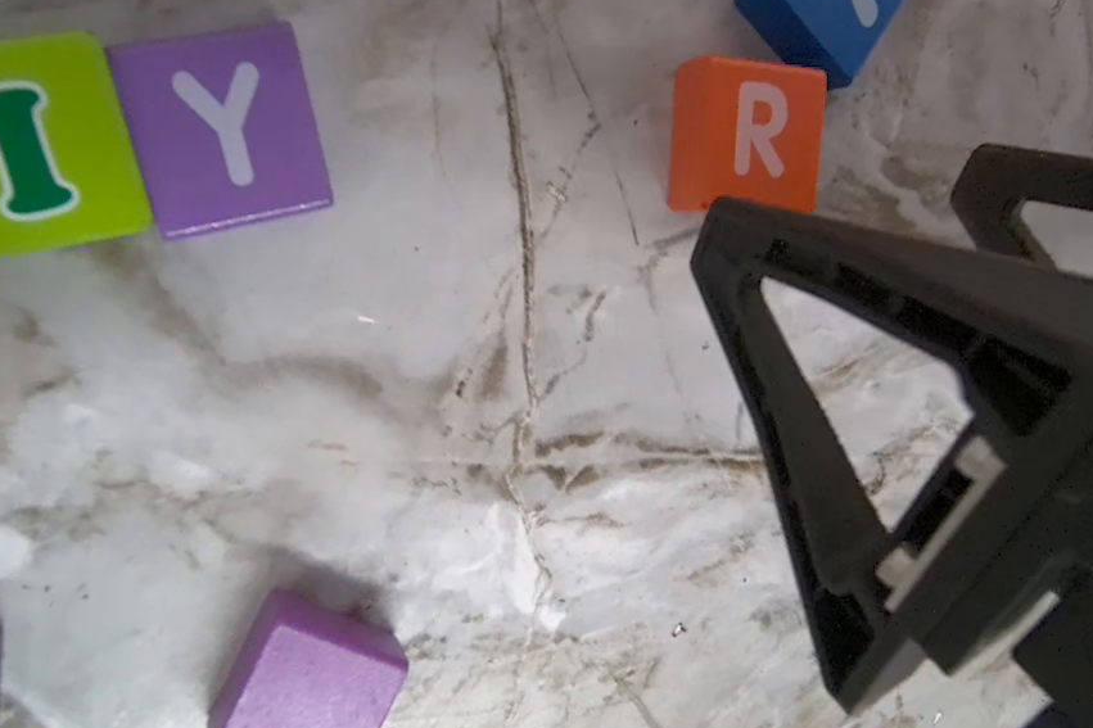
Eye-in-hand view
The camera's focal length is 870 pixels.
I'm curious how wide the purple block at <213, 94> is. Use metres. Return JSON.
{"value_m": 0.029}

